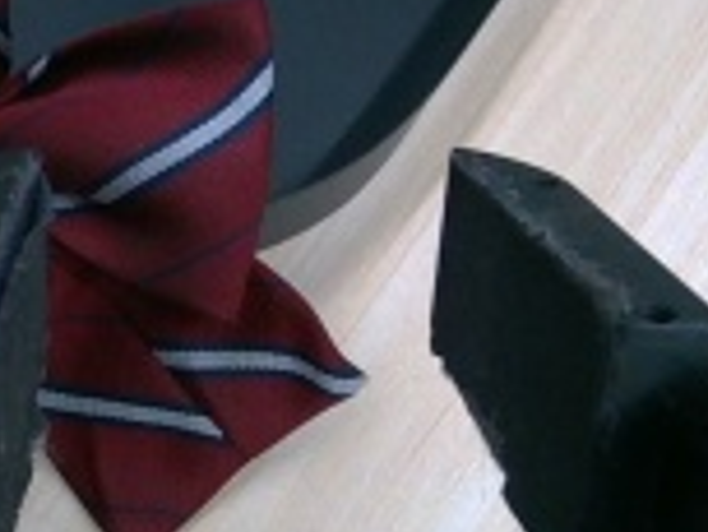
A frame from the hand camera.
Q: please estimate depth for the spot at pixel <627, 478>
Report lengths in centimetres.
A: 8.2 centimetres.
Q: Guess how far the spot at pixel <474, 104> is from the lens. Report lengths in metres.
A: 0.251 metres.
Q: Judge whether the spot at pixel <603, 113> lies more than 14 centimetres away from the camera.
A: Yes.
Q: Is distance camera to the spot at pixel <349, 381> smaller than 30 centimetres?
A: Yes.
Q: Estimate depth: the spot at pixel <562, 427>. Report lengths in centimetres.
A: 8.5 centimetres.
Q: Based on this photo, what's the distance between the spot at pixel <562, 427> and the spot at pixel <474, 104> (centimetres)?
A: 17.5 centimetres.
